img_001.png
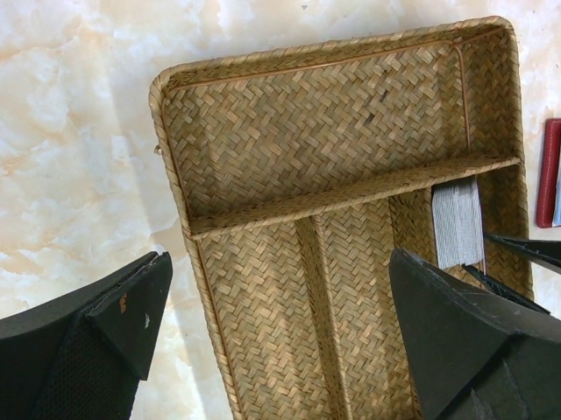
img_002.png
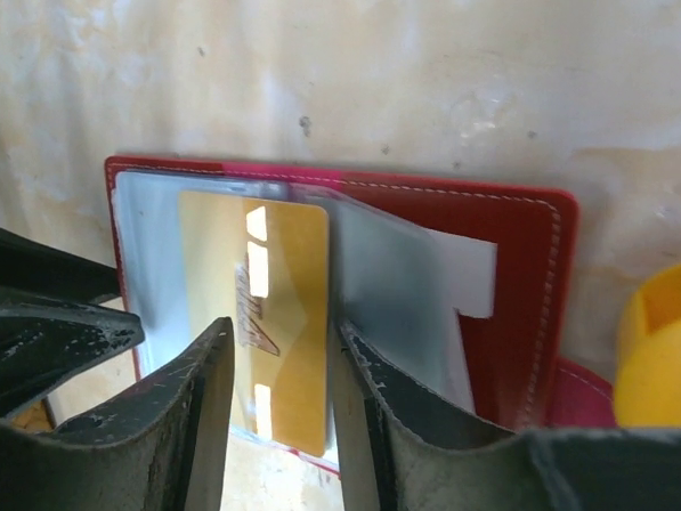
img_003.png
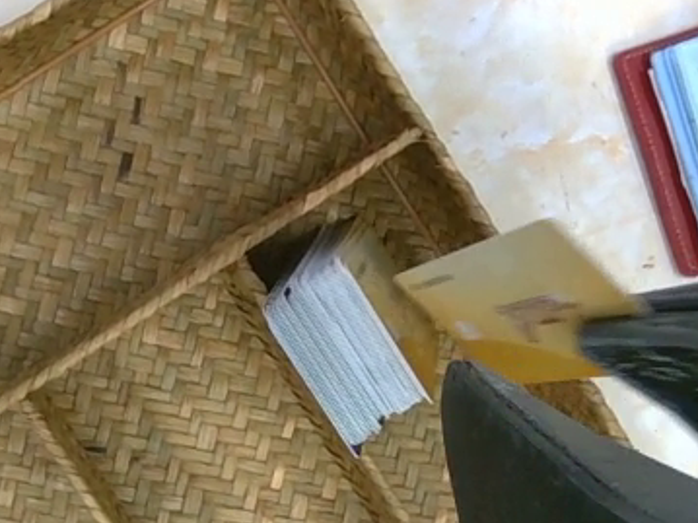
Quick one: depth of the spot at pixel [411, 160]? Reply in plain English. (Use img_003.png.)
The estimated depth of the spot at pixel [411, 160] from the camera is 33.7 cm.
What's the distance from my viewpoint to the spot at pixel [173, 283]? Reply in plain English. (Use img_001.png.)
In camera coordinates, the spot at pixel [173, 283] has a depth of 30.0 cm.
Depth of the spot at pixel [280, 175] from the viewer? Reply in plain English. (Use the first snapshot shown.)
The estimated depth of the spot at pixel [280, 175] from the camera is 30.3 cm.
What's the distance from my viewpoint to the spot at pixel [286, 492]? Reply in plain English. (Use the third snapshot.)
The distance between the camera and the spot at pixel [286, 492] comes out to 34.3 cm.
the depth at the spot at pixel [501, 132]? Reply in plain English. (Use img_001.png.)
Along the camera's viewing axis, the spot at pixel [501, 132] is 29.5 cm out.
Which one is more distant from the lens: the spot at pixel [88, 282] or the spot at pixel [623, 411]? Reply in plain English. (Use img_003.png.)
From the camera's viewpoint, the farther of the spot at pixel [88, 282] and the spot at pixel [623, 411] is the spot at pixel [623, 411].
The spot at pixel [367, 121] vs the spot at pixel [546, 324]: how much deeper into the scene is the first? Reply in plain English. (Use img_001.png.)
The difference in camera distance, the spot at pixel [367, 121] minus the spot at pixel [546, 324], is 23.3 cm.
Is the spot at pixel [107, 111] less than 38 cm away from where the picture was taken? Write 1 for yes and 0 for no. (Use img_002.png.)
1
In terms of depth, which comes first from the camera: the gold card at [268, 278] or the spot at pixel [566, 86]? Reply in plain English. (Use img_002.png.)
Looking at the gold card at [268, 278] and the spot at pixel [566, 86], what sits nearer the lens is the spot at pixel [566, 86].
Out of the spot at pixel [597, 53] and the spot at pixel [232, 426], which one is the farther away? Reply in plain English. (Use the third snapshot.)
Of the spot at pixel [597, 53] and the spot at pixel [232, 426], the more remote from the camera is the spot at pixel [597, 53].
